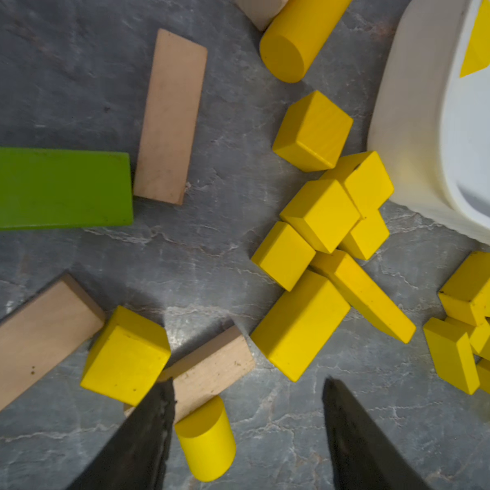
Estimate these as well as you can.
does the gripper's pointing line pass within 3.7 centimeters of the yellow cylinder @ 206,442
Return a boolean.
false
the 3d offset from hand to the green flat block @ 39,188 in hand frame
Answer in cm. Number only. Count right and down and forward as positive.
[-8.0, -5.6, 4.3]
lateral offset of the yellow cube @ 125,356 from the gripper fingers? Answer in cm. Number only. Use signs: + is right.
-5.4
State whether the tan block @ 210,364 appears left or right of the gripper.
left
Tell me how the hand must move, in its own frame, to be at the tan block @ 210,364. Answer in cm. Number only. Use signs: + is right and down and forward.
[-1.8, 4.6, 5.2]
